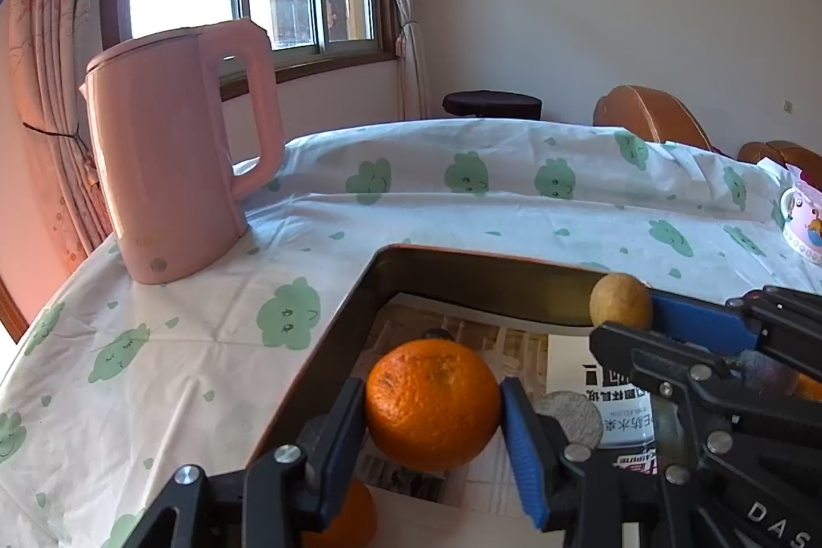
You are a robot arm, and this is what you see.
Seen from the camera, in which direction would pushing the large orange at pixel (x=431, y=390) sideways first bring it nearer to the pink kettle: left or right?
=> left
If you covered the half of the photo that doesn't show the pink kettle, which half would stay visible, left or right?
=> left
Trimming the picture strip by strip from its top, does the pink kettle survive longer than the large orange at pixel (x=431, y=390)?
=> no
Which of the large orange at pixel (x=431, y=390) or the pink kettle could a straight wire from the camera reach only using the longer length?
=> the pink kettle
